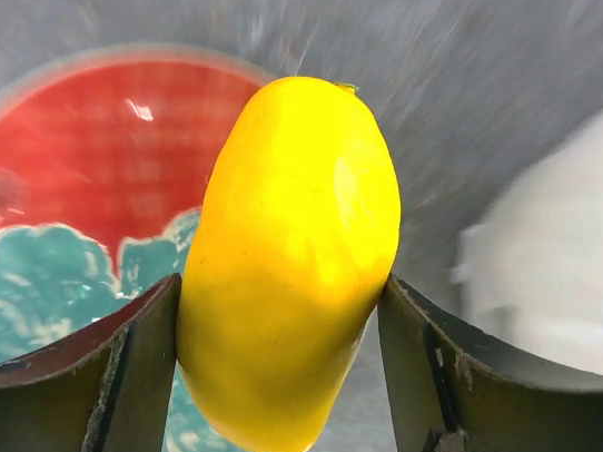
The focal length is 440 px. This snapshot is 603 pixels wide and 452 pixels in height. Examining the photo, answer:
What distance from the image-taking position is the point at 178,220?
237mm

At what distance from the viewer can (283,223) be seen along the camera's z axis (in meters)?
0.110

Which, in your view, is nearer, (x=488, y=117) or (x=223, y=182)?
(x=223, y=182)

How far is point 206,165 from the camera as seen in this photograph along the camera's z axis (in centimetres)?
24.1

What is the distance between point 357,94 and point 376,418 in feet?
0.682

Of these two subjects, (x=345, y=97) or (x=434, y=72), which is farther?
(x=434, y=72)

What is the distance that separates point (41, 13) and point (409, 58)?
0.223 m

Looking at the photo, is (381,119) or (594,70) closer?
(381,119)

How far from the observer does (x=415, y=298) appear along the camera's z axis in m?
0.119

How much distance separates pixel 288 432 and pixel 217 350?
0.035 m

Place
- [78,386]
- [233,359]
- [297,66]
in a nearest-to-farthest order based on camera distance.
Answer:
[78,386] < [233,359] < [297,66]

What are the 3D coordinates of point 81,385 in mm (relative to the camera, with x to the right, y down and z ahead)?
(-36, 26, 69)

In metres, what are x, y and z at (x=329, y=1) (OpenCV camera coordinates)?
(0.018, -0.144, 0.280)

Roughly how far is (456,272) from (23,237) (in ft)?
0.852

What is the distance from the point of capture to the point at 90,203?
0.728ft

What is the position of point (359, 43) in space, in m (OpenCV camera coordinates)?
(0.038, -0.118, 0.285)

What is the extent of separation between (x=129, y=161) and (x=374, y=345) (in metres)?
0.183

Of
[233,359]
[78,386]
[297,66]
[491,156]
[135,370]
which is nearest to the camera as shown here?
[78,386]

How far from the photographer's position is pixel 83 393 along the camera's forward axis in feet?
0.229

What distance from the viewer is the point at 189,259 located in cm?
12.6

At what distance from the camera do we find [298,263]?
0.110m

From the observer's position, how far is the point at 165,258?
0.234 metres

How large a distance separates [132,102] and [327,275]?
16.4cm
